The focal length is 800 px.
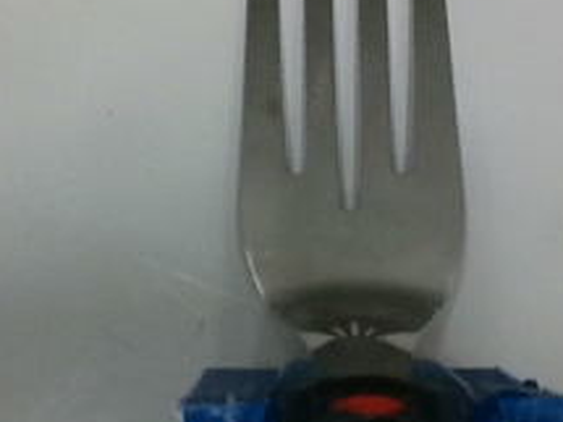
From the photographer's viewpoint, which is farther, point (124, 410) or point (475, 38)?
point (475, 38)

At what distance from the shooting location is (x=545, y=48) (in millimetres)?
167

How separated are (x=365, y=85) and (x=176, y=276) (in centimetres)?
5.2

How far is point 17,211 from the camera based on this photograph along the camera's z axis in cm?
15.3

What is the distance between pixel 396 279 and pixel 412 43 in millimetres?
51

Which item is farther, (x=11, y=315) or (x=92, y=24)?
(x=92, y=24)

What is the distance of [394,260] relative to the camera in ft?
0.462

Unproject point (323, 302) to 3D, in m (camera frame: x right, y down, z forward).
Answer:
(0.007, 0.016, 0.137)

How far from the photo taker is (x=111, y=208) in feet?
0.503

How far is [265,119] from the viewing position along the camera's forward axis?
0.155m

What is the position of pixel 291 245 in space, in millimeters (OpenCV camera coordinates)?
(2, 6, 143)

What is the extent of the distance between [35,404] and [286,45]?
0.083 metres

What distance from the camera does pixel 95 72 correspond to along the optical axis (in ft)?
0.542

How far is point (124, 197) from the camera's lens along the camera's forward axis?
154 mm

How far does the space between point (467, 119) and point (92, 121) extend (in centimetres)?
7.4

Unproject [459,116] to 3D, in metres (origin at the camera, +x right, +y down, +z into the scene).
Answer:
(0.035, -0.019, 0.160)

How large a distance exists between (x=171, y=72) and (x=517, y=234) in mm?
76

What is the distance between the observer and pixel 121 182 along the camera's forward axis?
0.155 m

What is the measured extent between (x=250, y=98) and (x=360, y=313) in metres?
0.049

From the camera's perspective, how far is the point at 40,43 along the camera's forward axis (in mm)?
168
